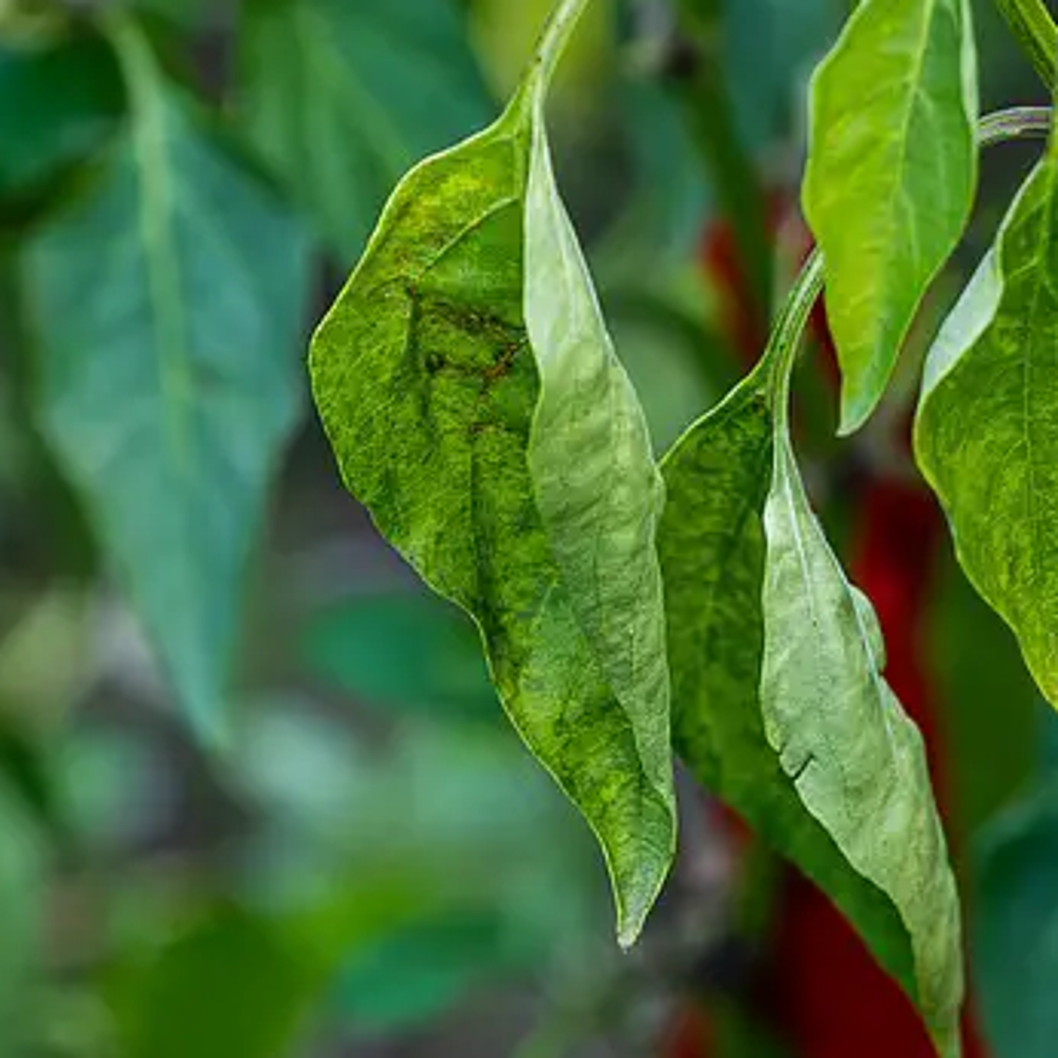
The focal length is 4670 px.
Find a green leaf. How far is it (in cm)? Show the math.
Position in the image: (469, 490)
Edge pixels: (420, 166), (640, 924)
Size in pixels = √((640 − 420)² + (924 − 166)²) = 789 px
Physical size ≈ 7.5 cm
Distance = focal length × physical size ÷ size in pixels = 4670 × 7.5 ÷ 789 = 44.4 cm
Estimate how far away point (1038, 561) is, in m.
0.441
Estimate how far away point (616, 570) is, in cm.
43.6
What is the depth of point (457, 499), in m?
0.450
